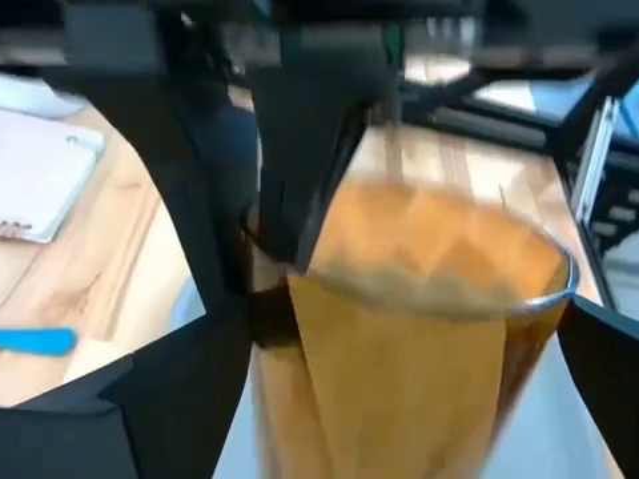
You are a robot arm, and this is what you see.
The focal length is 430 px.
**from the fingertips, is the white dish at pixel (24,95) under 30 inches away
A: Yes
B: No**
A: Yes

**from the fingertips, is the spoon at pixel (9,341) under 6 inches away
A: No
B: Yes**
A: No

